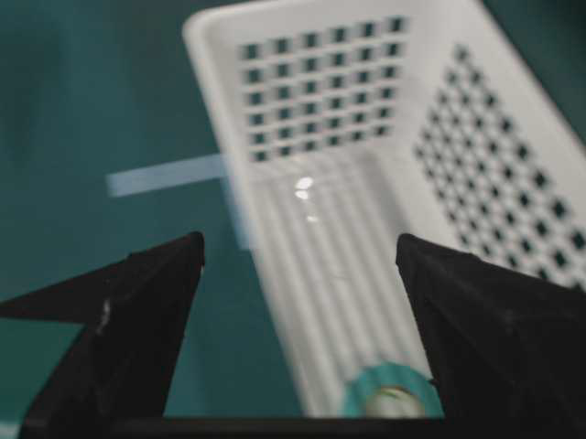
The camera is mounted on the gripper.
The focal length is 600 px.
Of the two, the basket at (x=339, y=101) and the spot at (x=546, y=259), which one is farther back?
The basket at (x=339, y=101)
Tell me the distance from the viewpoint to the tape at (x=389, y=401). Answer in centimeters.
30.0 centimetres
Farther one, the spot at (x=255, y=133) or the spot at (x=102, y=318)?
The spot at (x=255, y=133)
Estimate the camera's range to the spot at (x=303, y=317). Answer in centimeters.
32.7 centimetres
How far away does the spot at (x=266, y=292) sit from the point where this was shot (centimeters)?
33.9 centimetres
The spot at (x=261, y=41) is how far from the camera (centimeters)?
29.0 centimetres
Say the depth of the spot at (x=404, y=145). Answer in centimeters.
37.7 centimetres
